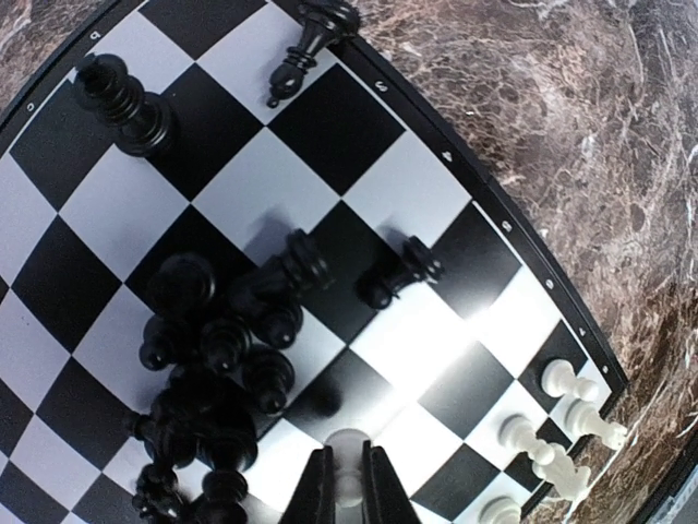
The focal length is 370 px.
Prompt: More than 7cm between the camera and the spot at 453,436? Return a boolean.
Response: true

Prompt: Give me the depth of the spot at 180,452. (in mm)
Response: Close to 88mm.

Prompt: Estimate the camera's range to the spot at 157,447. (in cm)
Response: About 8.8cm.

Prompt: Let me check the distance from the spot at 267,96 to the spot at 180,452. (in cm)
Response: Roughly 10.6cm.

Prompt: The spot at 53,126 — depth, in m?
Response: 0.090m from the camera.

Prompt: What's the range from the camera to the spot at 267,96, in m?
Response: Approximately 0.104m.

